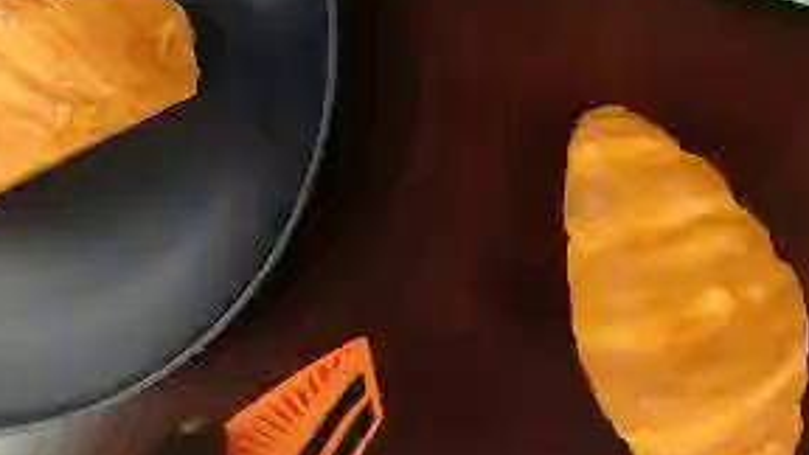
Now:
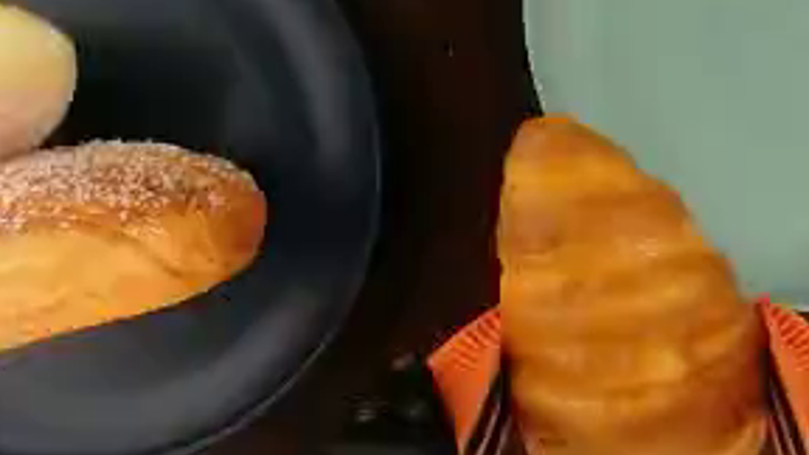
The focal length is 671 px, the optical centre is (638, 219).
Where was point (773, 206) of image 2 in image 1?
out of view
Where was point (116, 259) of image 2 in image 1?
out of view
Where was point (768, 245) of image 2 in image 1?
out of view
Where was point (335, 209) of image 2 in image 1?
[280, 10]
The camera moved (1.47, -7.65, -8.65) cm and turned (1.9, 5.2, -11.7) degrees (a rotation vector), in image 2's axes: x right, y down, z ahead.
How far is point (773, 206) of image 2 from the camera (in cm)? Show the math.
Match in image 1: out of view, so can't triangulate
Depth ≈ 30.0 cm
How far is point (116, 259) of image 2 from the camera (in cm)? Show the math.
Match in image 1: out of view, so can't triangulate
Depth ≈ 23.2 cm
